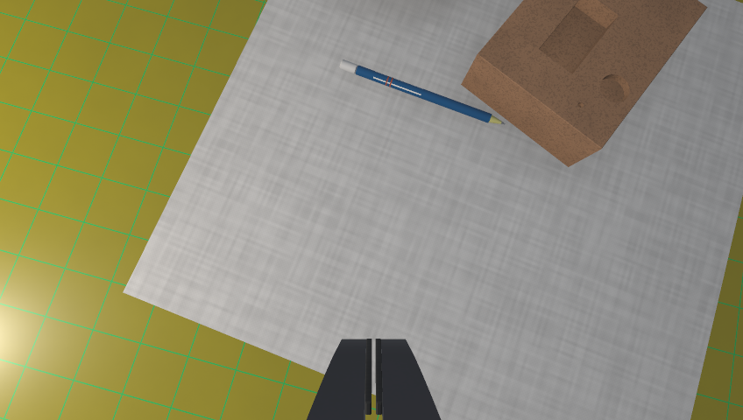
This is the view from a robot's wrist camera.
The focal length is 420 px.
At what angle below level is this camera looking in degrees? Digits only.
80
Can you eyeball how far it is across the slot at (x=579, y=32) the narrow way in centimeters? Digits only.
3
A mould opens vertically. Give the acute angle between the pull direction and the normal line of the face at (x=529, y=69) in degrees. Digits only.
0
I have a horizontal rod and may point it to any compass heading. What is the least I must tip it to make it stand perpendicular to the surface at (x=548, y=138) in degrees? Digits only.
0
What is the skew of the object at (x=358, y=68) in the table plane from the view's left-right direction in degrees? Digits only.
20
